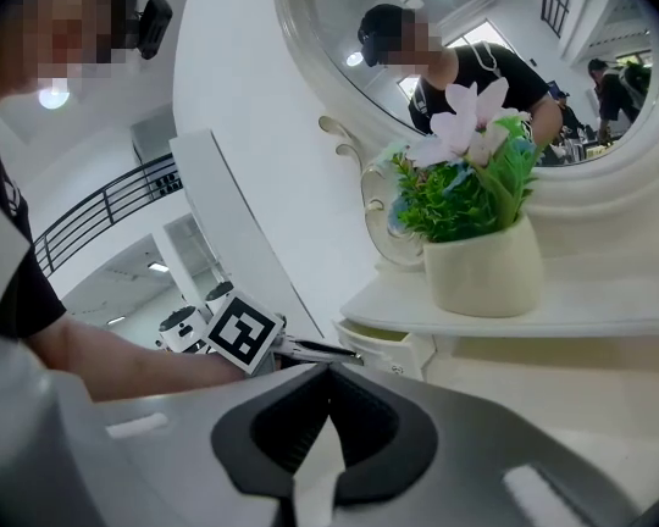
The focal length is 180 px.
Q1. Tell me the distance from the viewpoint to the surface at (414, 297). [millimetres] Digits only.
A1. 249

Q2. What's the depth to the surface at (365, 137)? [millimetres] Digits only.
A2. 247

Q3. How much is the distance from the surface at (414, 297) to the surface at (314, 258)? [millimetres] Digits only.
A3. 462

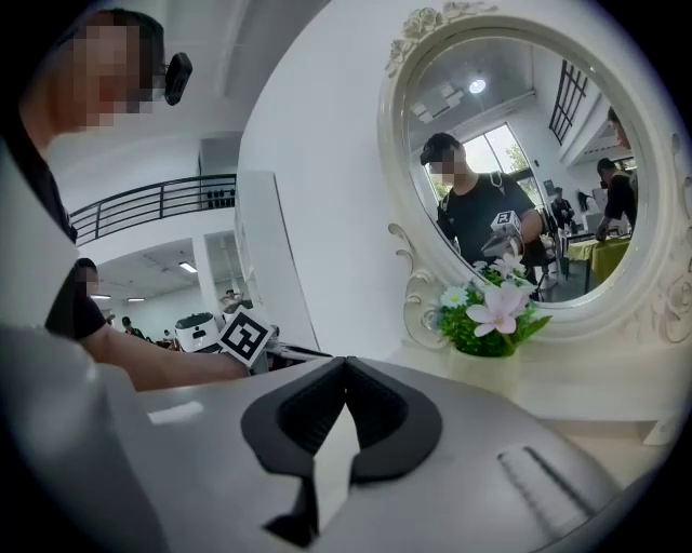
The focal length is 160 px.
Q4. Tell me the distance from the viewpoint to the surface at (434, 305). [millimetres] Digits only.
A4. 315

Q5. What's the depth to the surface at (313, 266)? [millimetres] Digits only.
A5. 815

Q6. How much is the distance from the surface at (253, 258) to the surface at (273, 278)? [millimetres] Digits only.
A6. 163

